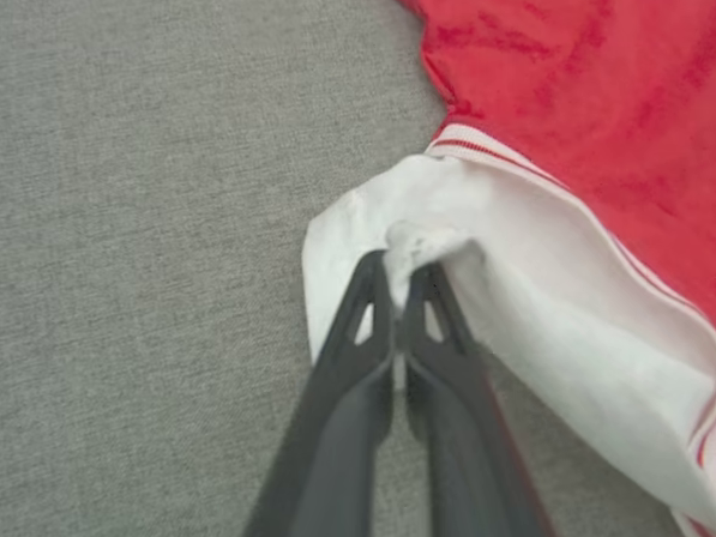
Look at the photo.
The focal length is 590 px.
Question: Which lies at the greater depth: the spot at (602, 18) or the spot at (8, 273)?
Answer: The spot at (602, 18) sits farther back.

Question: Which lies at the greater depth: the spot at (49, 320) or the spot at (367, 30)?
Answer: The spot at (367, 30) sits farther back.

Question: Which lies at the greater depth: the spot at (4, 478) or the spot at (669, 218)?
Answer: The spot at (669, 218) sits farther back.

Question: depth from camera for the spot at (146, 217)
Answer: Maybe 17.1 cm.

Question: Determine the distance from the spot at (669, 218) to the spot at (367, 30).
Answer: Approximately 12.0 cm.

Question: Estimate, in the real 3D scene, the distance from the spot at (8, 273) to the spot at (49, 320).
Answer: approx 1.9 cm

